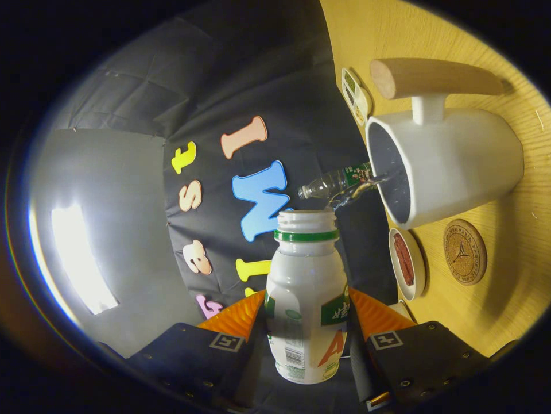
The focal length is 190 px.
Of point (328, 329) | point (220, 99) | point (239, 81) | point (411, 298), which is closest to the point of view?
point (328, 329)

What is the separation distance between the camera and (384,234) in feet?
2.107

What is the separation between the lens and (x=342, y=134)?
73.9 cm

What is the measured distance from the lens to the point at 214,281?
104.1 cm

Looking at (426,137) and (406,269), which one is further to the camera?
(406,269)

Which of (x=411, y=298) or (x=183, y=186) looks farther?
(x=183, y=186)

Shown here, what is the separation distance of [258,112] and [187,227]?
0.912 meters

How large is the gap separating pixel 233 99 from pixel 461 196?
1158mm

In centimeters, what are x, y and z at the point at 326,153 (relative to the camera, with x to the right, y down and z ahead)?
(21.4, -26.9, 77.3)

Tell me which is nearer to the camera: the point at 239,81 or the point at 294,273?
the point at 294,273

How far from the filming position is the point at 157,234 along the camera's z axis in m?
1.285

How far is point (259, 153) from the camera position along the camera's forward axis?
92.4 centimetres

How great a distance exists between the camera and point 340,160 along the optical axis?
2.446ft

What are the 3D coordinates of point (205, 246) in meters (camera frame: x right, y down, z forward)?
(-0.435, 0.266, 1.079)

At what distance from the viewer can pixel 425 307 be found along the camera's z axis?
229mm

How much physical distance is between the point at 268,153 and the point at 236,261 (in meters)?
0.662

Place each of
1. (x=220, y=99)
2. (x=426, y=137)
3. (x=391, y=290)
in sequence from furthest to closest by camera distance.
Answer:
(x=220, y=99) → (x=391, y=290) → (x=426, y=137)

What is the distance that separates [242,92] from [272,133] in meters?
0.362

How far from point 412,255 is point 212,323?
0.294 meters

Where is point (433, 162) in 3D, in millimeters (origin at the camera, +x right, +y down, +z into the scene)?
(66, -23, 58)

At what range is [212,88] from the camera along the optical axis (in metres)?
0.790

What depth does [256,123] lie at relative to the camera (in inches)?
36.61

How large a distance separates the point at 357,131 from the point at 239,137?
62.1 centimetres
